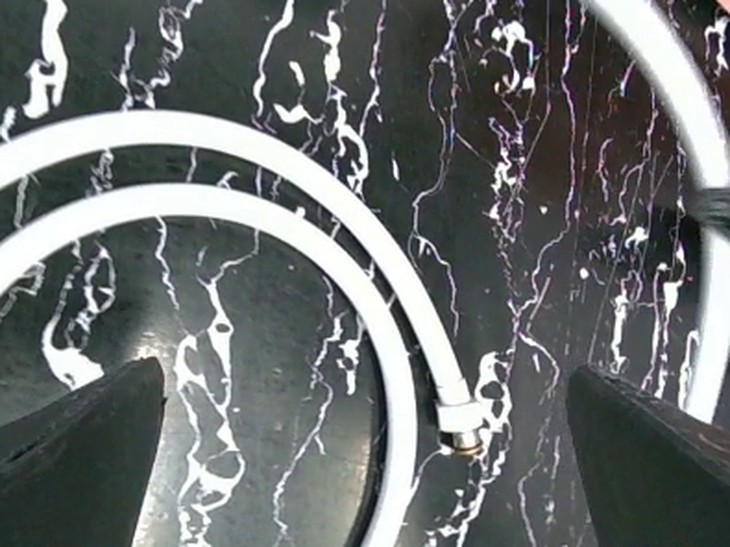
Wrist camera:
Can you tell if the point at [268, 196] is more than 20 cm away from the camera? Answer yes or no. Yes.
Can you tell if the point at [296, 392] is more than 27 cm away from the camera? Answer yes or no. Yes.
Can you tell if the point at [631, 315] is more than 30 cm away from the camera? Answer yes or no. Yes.
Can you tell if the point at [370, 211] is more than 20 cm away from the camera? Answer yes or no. Yes.
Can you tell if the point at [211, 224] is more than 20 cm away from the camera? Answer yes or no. Yes.
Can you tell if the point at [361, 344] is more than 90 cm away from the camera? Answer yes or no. No.
